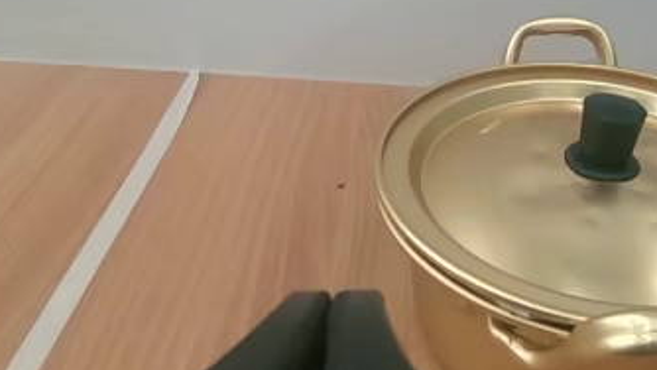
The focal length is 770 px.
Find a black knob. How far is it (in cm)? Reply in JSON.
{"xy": [606, 140], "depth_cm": 27.6}
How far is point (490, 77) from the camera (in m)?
0.35
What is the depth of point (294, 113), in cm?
46.8
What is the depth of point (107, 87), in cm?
48.0
